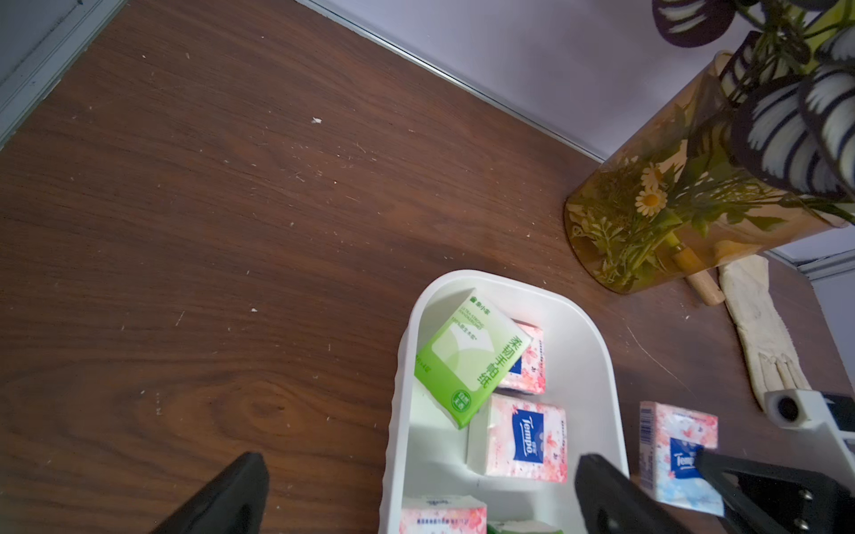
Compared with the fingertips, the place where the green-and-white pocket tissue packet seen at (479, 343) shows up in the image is higher.
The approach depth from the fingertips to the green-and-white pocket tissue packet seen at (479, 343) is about 10.2 centimeters.
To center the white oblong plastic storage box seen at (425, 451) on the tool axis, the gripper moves 0.1 centimeters left and 11.0 centimeters down.
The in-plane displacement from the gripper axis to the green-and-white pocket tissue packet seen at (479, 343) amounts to 3.5 centimeters right and 3.3 centimeters down.
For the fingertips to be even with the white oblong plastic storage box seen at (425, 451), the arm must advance 8.4 centimeters.
